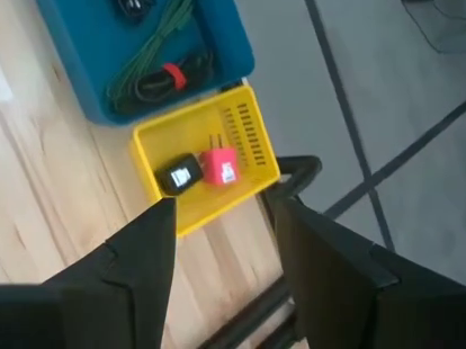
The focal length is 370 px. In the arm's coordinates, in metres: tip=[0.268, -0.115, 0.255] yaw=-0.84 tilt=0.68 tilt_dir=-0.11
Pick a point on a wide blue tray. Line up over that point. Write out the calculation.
Wide blue tray: at (141, 35)
Going straight down, the gripper lands at: (55, 188)
Gap right in the picture ≈ 0.086 m
Gap up in the picture ≈ 0.167 m
Picture right, in the arm's axes = (cos(yaw), sin(yaw)) = (cos(-0.84), sin(-0.84)) = (0.667, -0.745)
Picture up, in the arm's axes = (-sin(yaw), cos(yaw)) = (0.745, 0.667)
Move = gap right × picture right + gap up × picture up = 0.086 × (0.667, -0.745) + 0.167 × (0.745, 0.667) = (0.182, 0.047) m
Target = tip + move = (0.268, -0.115) + (0.182, 0.047) = (0.450, -0.068) m
Length of the move = √(0.182² + 0.047²) = 0.188 m
Lined up before the move (within 0.02 m)? 0.188 ≥ 0.02, so no
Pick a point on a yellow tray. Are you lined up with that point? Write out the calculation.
Yellow tray: at (189, 140)
Going straight down, the gripper lands at: (55, 188)
Gap right in the picture ≈ 0.147 m
Gap up in the picture ≈ 0.053 m
Picture right, in the arm's axes = (cos(yaw), sin(yaw)) = (cos(-0.84), sin(-0.84)) = (0.667, -0.745)
Picture up, in the arm's axes = (-sin(yaw), cos(yaw)) = (0.745, 0.667)
Move = gap right × picture right + gap up × picture up = 0.147 × (0.667, -0.745) + 0.053 × (0.745, 0.667) = (0.138, -0.074) m
Target = tip + move = (0.268, -0.115) + (0.138, -0.074) = (0.406, -0.189) m
Length of the move = √(0.138² + (-0.074)²) = 0.157 m
Lined up (within 0.02 m)? 0.157 ≥ 0.02, so no
